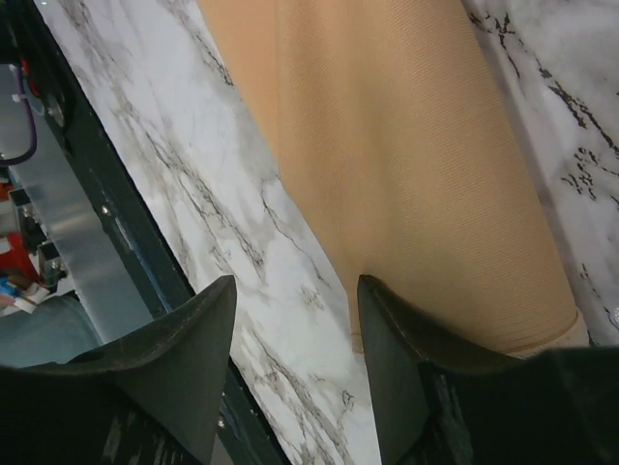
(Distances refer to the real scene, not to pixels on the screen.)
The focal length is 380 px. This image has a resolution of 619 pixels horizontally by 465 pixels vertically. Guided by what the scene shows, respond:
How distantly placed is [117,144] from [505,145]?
0.294 metres

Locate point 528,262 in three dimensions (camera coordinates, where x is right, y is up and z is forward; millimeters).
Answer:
(52, -7, 90)

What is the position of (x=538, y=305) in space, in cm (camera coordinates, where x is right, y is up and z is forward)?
(5.5, -1.7, 9.2)

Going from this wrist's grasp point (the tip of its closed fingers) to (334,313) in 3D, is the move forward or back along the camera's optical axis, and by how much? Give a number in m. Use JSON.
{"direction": "forward", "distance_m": 0.034}

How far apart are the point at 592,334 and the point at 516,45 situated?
0.260ft

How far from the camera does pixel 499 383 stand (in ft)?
0.142

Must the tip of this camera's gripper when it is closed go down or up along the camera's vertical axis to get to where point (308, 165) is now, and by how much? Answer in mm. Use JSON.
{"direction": "up", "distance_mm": 42}

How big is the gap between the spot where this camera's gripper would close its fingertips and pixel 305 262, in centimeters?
3.5

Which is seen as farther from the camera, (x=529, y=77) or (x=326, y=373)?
(x=326, y=373)

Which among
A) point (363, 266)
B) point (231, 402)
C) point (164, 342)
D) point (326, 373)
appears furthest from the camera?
point (231, 402)

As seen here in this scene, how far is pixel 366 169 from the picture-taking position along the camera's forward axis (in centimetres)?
10.9

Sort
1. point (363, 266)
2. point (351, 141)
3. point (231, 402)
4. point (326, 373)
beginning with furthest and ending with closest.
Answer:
point (231, 402) > point (326, 373) > point (363, 266) > point (351, 141)

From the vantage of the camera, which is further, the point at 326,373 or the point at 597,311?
the point at 326,373

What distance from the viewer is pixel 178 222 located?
27.3 centimetres

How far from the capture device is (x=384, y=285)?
0.129 metres

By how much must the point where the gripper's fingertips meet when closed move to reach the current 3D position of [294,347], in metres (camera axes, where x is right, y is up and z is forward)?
(-0.004, -0.046, 0.074)

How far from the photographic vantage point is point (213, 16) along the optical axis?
14.2cm

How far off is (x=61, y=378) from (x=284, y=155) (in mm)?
98

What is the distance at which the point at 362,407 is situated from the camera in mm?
197

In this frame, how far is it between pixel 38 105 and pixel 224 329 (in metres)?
0.425

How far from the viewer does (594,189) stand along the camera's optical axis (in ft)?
0.295

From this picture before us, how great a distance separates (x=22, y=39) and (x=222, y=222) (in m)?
0.288

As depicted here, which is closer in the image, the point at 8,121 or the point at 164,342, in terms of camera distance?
the point at 164,342

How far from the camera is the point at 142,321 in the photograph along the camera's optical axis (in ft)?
1.496

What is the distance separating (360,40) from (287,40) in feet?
0.078

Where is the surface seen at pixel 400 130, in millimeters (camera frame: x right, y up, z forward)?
(22, 26, 95)

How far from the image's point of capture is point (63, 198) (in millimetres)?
508
